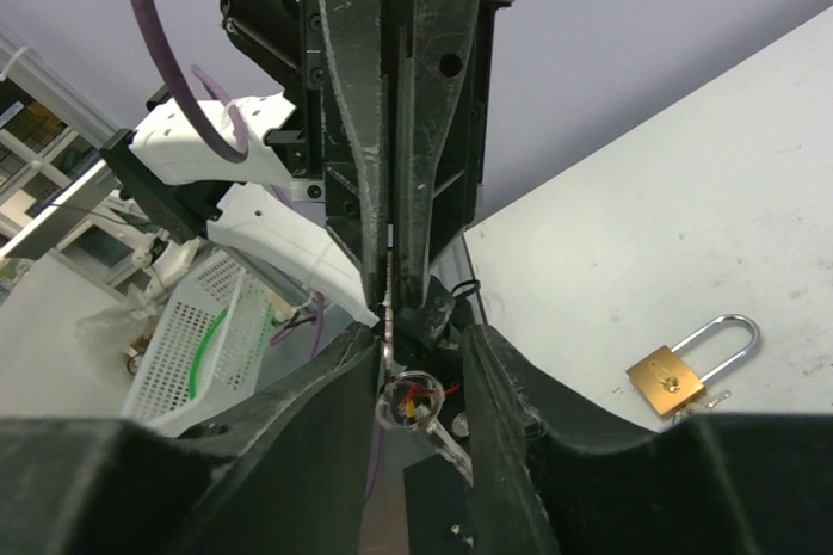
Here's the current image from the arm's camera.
1. Must the end effector translate rightward to align with the brass padlock at pixel (x=662, y=378)?
Options: No | Yes
Yes
